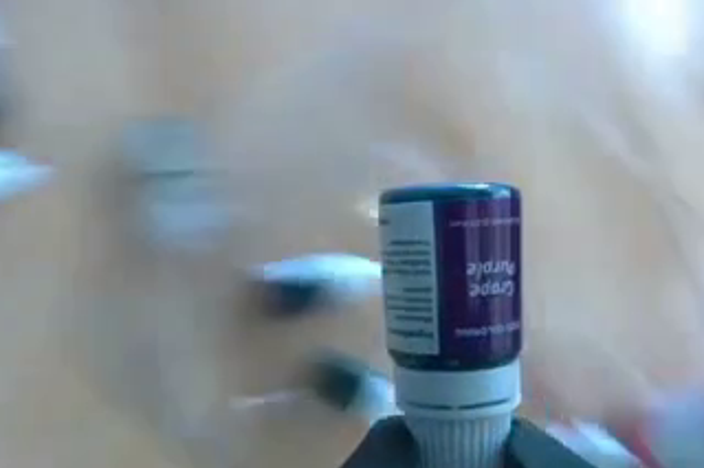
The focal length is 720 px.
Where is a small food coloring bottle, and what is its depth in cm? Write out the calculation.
Position in the image: (452, 275)
Opposite edges: (390, 355), (520, 355)
Size in the image = 520 - 390 = 130 px
True size ≈ 1.8 cm
Distance = focal length · true size / size in the image = 720 · 1.8 / 130 = 10.0 cm
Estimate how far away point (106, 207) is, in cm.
25.1
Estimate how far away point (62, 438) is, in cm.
23.4
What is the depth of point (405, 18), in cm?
30.5
